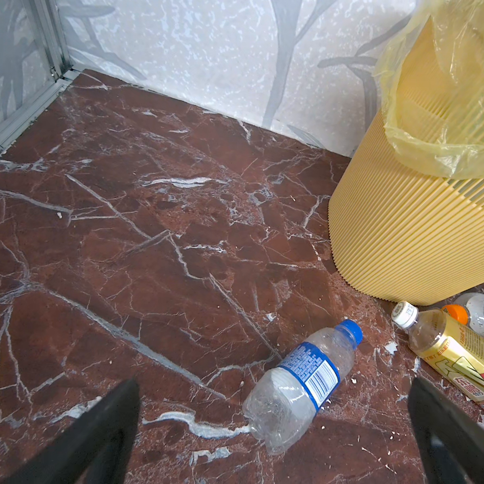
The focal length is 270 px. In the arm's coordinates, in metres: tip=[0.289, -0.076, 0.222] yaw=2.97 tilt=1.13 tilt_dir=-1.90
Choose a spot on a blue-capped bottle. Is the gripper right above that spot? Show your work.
Blue-capped bottle: at (283, 402)
Going straight down, the gripper lands at: (199, 436)
Gap right in the image ≈ 0.064 m
Gap up in the image ≈ 0.021 m
Image right, in the arm's axes = (cos(yaw), sin(yaw)) = (cos(2.97), sin(2.97)) = (-0.985, 0.171)
Image up, in the arm's axes = (-sin(yaw), cos(yaw)) = (-0.171, -0.985)
Move = gap right × image right + gap up × image up = 0.064 × (-0.985, 0.171) + 0.021 × (-0.171, -0.985) = (-0.067, -0.010) m
Target = tip + move = (0.289, -0.076) + (-0.067, -0.010) = (0.222, -0.086) m
Distance to move = √((-0.067)² + (-0.010)²) = 0.068 m
Lined up (within 0.02 m)? 0.068 ≥ 0.02, so no
